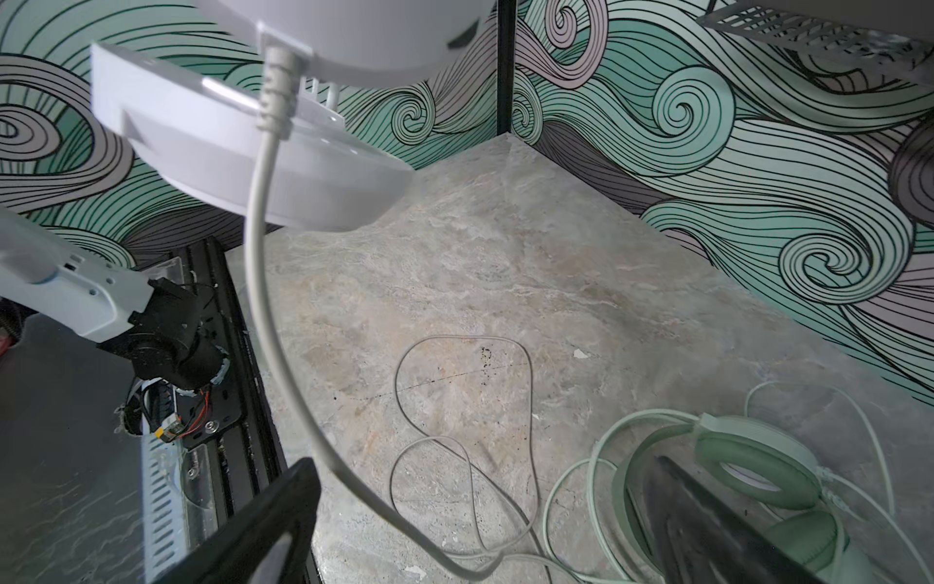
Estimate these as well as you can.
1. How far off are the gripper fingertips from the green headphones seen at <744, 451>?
0.364m
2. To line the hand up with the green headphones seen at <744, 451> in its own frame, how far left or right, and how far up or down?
right: 0.264m / down: 0.195m
